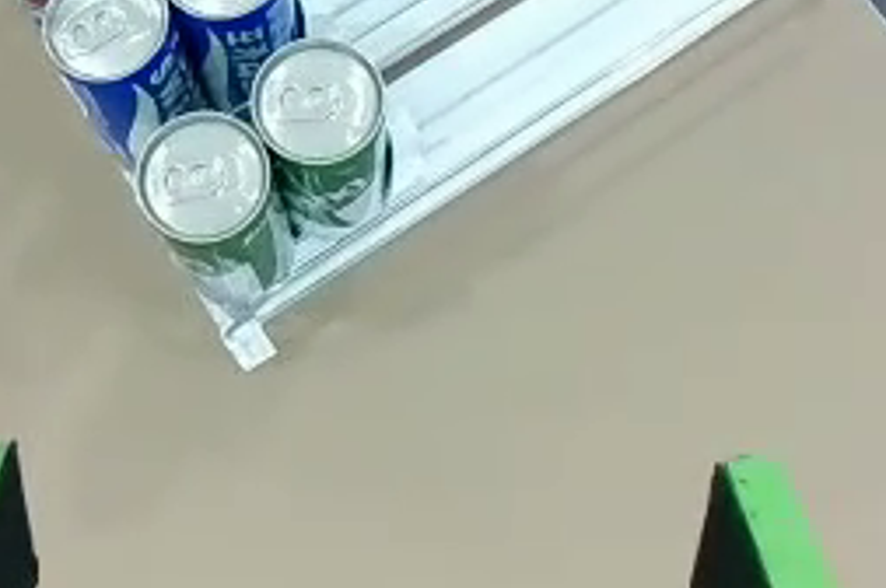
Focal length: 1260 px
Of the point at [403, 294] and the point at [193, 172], the point at [193, 172] is higher.
